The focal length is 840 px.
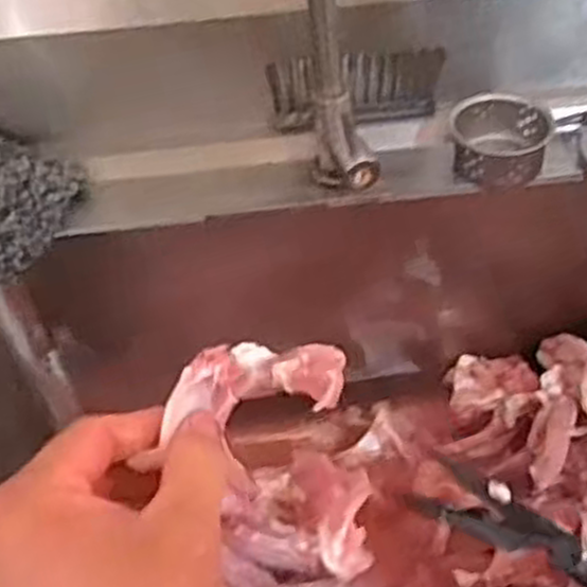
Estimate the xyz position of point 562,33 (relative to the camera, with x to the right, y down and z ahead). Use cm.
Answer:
(21.3, -20.6, 65.4)

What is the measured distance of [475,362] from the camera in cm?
70.7

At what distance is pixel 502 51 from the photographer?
0.679 m

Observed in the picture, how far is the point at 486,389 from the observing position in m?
0.689

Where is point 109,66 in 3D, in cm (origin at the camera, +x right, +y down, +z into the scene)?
(-13.5, -17.0, 67.2)

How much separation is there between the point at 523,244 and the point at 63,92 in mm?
385

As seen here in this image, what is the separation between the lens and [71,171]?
632mm

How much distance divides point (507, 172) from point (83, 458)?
15.22 inches

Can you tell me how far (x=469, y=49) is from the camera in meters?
0.674

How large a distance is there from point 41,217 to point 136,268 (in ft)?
0.389

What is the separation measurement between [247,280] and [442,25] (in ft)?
0.845

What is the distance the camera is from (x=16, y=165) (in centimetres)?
61.5

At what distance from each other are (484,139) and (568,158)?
2.58 inches

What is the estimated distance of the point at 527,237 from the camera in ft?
2.284

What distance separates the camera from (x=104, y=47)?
0.665 metres

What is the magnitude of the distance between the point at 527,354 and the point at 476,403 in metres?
0.086

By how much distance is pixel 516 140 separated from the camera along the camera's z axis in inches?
24.80

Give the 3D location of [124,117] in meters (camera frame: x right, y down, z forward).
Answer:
(-0.128, -0.137, 0.693)

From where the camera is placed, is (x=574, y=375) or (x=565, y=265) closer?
(x=574, y=375)
